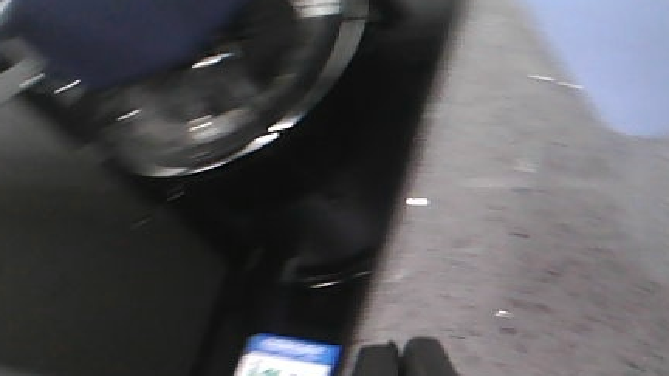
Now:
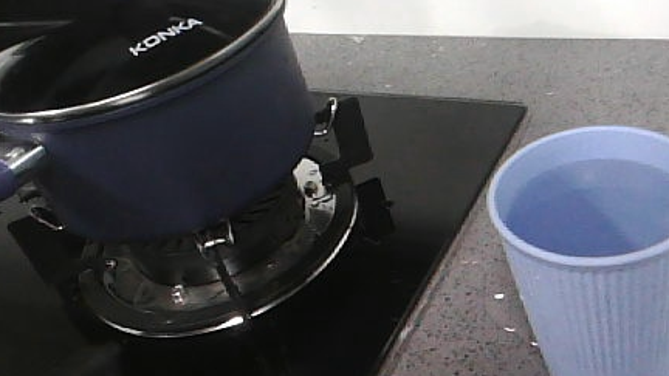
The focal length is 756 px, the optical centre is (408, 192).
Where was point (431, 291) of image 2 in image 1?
[456, 62]
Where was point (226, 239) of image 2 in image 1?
[230, 57]
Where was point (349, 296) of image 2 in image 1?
[373, 88]
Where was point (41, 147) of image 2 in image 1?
out of view
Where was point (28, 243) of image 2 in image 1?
[44, 113]
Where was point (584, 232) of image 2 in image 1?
out of view
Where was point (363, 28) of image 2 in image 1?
out of view
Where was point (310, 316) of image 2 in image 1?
[338, 117]
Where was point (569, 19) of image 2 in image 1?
out of view
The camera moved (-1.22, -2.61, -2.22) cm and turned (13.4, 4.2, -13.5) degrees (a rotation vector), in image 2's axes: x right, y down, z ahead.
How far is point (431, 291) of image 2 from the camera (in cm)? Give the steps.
Match in image 1: (456, 62)
Lens distortion: small
With the camera's turn undone = (456, 62) rotated by (-13.4, -4.2, 13.5) degrees = (408, 247)
Parallax in y = 247 − 291 = -44 px
Pixels from centre = 247 − 192 = 55 px
Depth = (focal length × move down − pixels from centre × move ahead) ÷ parallax = (756 × (-2.61) − 55 × (-2.22)) ÷ (-44) = (-1973.16 − (-122.1)) ÷ (-44) = -1851.06 ÷ (-44) = 42.1 cm
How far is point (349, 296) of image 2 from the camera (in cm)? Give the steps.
Match in image 1: (373, 88)
Lens distortion: small
With the camera's turn undone = (373, 88) rotated by (-13.4, -4.2, 13.5) degrees = (322, 252)
Parallax in y = 252 − 296 = -44 px
Pixels from centre = 252 − 192 = 60 px
Depth = (focal length × move down − pixels from centre × move ahead) ÷ parallax = (756 × (-2.61) − 60 × (-2.22)) ÷ (-44) = (-1973.16 − (-133.2)) ÷ (-44) = -1839.96 ÷ (-44) = 41.8 cm
